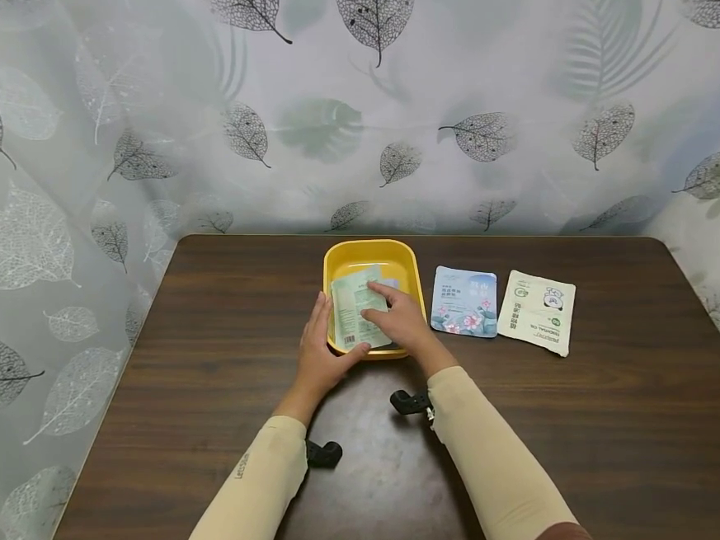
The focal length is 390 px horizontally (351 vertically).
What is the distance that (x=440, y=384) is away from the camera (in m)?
0.498

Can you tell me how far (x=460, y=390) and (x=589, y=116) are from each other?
1.684 feet

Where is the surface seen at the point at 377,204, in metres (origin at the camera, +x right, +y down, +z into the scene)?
(0.037, -0.150, 0.798)

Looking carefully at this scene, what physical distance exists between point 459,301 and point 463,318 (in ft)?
0.126

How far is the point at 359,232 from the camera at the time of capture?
89.1cm

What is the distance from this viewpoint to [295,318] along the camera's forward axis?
71.4cm

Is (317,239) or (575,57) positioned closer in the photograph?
(575,57)

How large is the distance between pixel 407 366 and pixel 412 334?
12.6cm

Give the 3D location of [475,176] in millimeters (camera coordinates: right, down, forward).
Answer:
(220, -198, 742)

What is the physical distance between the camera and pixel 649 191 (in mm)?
756

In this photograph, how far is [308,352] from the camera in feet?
1.941

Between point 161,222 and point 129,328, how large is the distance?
233 millimetres

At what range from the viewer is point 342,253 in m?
0.700

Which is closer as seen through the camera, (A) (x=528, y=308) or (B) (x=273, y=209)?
(A) (x=528, y=308)

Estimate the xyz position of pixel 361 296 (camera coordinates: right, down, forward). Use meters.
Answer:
(0.002, 0.049, 0.664)

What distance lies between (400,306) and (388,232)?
349 millimetres

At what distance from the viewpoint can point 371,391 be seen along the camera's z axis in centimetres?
61.7

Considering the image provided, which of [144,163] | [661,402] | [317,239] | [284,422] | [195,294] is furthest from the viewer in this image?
[317,239]

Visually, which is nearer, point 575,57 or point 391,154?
point 575,57

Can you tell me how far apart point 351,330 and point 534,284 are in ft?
1.175

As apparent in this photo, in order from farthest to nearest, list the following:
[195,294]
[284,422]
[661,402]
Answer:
1. [195,294]
2. [661,402]
3. [284,422]

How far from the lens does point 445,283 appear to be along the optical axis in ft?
2.418

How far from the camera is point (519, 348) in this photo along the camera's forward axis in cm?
65.9
